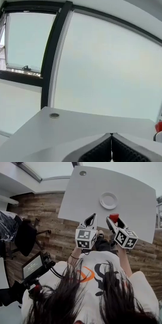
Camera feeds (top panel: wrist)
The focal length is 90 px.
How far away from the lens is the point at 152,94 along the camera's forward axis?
36.88 inches

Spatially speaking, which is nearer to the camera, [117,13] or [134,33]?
[117,13]

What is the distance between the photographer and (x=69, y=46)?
93.2 cm

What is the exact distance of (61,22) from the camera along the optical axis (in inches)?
33.15

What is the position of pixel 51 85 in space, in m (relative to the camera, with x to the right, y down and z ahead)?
(-0.290, 0.045, 0.925)

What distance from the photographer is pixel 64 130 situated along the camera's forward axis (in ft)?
1.32

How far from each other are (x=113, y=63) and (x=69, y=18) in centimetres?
67.5

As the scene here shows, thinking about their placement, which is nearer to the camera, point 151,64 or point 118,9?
point 118,9

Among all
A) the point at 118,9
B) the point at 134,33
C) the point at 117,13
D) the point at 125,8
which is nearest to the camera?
the point at 125,8

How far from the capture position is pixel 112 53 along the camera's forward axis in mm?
919

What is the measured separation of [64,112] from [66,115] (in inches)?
1.35

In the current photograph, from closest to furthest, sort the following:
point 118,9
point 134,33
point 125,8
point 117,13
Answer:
1. point 125,8
2. point 118,9
3. point 117,13
4. point 134,33

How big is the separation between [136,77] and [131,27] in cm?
60.1

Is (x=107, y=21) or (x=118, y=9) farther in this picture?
(x=107, y=21)

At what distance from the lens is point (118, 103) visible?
954 millimetres

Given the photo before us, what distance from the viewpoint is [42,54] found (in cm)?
99.4

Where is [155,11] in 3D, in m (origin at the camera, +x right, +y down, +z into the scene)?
(0.656, -0.725, 0.566)

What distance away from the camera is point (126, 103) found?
951 mm

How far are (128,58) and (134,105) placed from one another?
59.4 centimetres

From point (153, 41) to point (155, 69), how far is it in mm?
396

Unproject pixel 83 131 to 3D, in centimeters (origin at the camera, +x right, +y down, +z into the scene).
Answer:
(0.0, 24.4, 40.5)

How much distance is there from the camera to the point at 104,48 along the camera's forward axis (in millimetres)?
919

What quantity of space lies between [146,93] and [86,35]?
101.2cm
